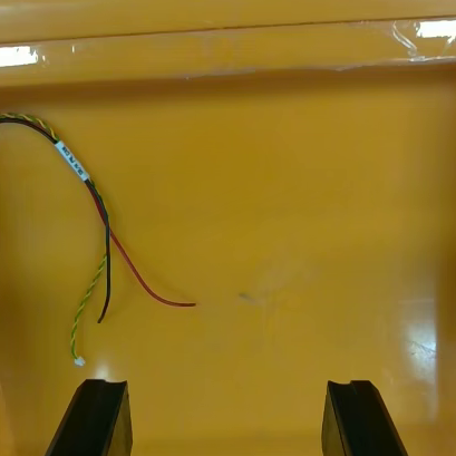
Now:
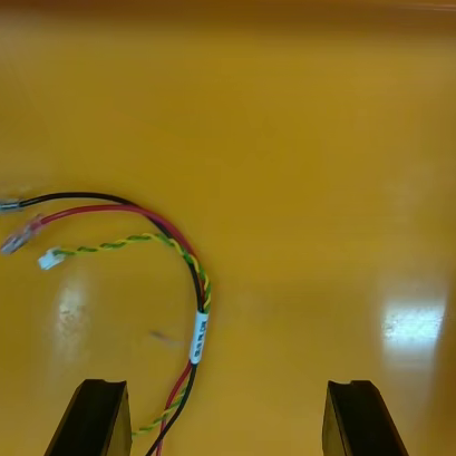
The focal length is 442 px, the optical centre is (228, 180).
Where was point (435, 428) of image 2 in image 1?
[443, 351]
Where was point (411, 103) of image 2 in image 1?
[389, 124]
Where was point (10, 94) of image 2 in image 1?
[149, 145]
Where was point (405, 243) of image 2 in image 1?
[399, 214]
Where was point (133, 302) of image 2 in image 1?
[227, 274]
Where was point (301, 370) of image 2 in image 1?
[343, 314]
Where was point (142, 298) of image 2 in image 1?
[232, 270]
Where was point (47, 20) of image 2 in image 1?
[172, 100]
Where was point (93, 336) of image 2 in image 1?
[200, 302]
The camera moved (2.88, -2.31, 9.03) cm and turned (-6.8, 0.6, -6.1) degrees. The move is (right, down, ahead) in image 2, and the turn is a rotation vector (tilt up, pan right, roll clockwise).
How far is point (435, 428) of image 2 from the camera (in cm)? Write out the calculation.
Match in image 1: (443, 351)
Lens distortion: small
With the camera's turn undone = (443, 351) rotated by (6.8, -0.6, 6.1) degrees = (413, 313)
Shift in y = 313 - 428 = -115 px
Pixels from centre = 313 - 180 = 133 px
Depth = (focal length * move down - pixels from centre * move ahead) / shift = (442 * (-2.31) - 133 * 9.03) / (-115) = (-1021.02 - 1200.99) / (-115) = -2222.01 / (-115) = 19.3 cm
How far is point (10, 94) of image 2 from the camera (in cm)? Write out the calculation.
Match in image 1: (149, 145)
Lens distortion: small
With the camera's turn undone = (149, 145) rotated by (6.8, -0.6, 6.1) degrees = (150, 83)
Shift in x = 150 - 10 = 140 px
Pixels from centre = 150 - 228 = -78 px
Depth = (focal length * move right - pixels from centre * move ahead) / shift = (442 * 2.88 - (-78) * 9.03) / 140 = (1272.96 - (-704.34)) / 140 = 1977.3 / 140 = 14.1 cm
